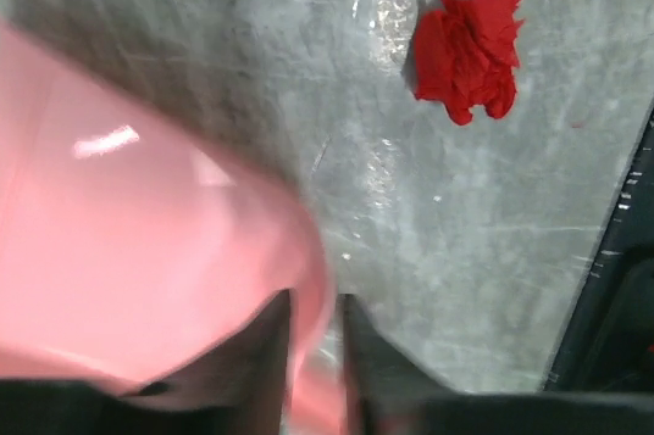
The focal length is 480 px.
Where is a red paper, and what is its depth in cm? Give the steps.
Pixel: (466, 59)
Edge pixels: (415, 60), (518, 57)
Size in the image = sqrt((518 - 415)^2 + (60 - 57)^2) = 103 px
Real size ≈ 3.1 cm
Depth = focal length * real size / size in the image = 480 * 3.1 / 103 = 14.4 cm
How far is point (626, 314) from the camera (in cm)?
23.6
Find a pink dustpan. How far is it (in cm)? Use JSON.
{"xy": [120, 245], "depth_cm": 18.4}
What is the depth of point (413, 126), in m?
0.173
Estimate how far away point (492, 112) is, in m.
0.152
